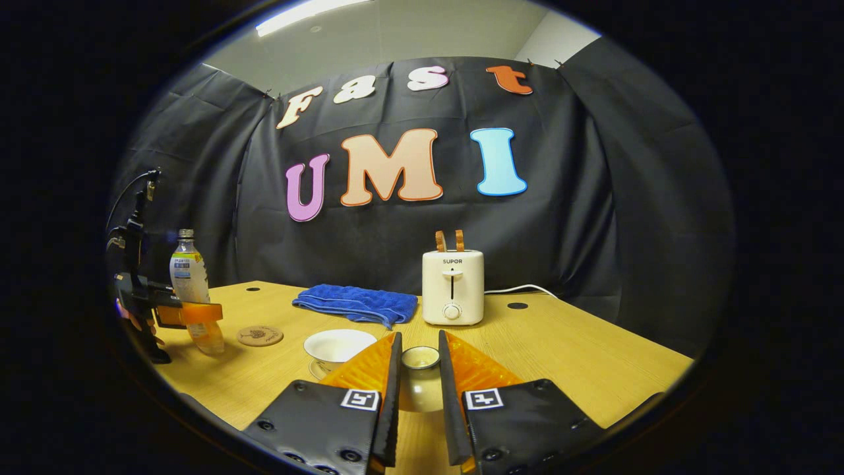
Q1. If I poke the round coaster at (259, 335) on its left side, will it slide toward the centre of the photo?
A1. yes

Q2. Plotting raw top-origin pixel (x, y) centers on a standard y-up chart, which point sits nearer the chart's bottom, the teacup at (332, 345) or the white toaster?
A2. the white toaster

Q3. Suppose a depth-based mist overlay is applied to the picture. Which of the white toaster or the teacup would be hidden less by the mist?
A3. the teacup

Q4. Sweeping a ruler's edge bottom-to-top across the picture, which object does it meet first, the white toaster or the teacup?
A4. the teacup

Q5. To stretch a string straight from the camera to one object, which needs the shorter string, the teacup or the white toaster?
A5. the teacup

